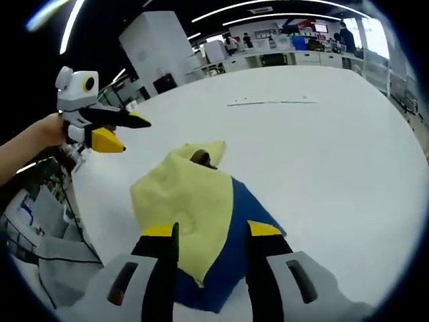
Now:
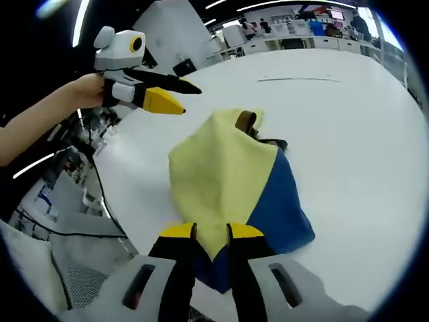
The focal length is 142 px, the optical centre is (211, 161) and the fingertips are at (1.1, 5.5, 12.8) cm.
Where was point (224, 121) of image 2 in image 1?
[180, 159]
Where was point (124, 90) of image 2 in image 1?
[76, 132]
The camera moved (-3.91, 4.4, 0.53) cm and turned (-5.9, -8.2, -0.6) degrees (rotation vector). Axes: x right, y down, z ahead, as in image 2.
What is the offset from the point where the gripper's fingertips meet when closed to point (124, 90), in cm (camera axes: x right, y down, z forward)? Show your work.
Same point in image 1: (76, 132)
Lens distortion: too large to triangulate
Depth by eye ≈ 13.5 cm
Right of the camera ≈ -10.7 cm
Down from the camera ≈ -8.7 cm
From the fingertips = (right, down, depth) - fingertips = (-10.7, -8.7, 13.5) - (1.1, 5.5, 12.8) = (-11.8, -14.2, 0.7) cm
Between the fingers? no
